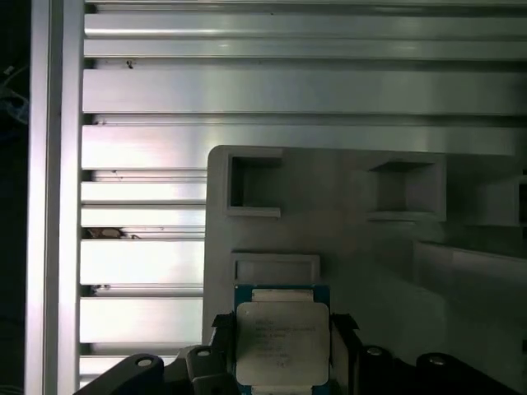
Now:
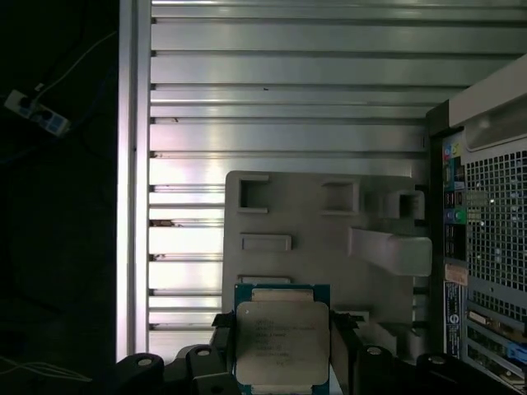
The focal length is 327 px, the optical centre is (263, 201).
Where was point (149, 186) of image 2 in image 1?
[82, 171]
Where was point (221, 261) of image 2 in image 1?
[200, 297]
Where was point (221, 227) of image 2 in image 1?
[200, 240]
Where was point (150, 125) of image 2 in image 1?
[84, 71]
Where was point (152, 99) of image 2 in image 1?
[88, 29]
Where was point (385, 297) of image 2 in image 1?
[476, 358]
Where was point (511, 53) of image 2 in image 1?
out of view
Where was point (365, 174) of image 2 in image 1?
[440, 153]
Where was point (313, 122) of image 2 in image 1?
[354, 67]
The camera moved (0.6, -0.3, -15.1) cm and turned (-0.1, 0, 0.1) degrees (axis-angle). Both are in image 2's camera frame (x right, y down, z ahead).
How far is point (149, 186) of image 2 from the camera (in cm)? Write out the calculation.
Match in image 1: (82, 171)
Lens distortion: small
Without the rotation = (82, 171) rotated by (0.1, 0, -0.1) degrees = (82, 171)
Disparity in x = 82 - 149 = -67 px
Pixels from centre = 82 - 263 = -181 px
Depth = (focal length × move right - pixels from centre × move ahead) / disparity = (327 × 0.6 - (-181) × (-15.1)) / (-67) = (196.2 - 2733.1) / (-67) = -2536.9 / (-67) = 37.9 cm
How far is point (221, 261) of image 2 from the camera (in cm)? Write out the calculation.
Match in image 1: (200, 297)
Lens distortion: small
Without the rotation = (200, 297) rotated by (0.1, 0, -0.1) degrees = (200, 296)
Disparity in y = 296 - 261 = 35 px
Pixels from centre = 296 - 201 = 95 px
Depth = (focal length × move down - pixels from centre × move ahead) / disparity = (327 × (-0.3) - 95 × (-15.1)) / 35 = (-98.1 - (-1434.5)) / 35 = 1336.4 / 35 = 38.2 cm
